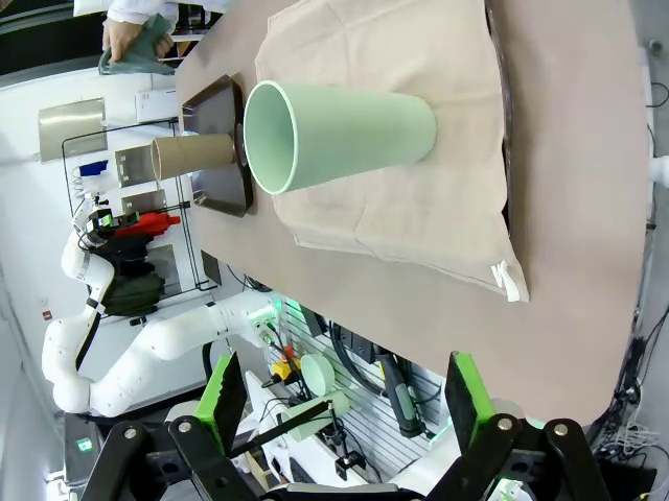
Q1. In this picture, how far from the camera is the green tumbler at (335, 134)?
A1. 25.8 centimetres.

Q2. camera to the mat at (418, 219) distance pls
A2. 37.0 centimetres.

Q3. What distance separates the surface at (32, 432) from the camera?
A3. 261.1 centimetres.

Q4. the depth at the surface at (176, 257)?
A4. 419.2 centimetres.

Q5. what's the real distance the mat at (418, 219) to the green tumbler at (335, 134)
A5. 14.8 centimetres.

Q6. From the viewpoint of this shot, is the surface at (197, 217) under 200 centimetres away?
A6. Yes.

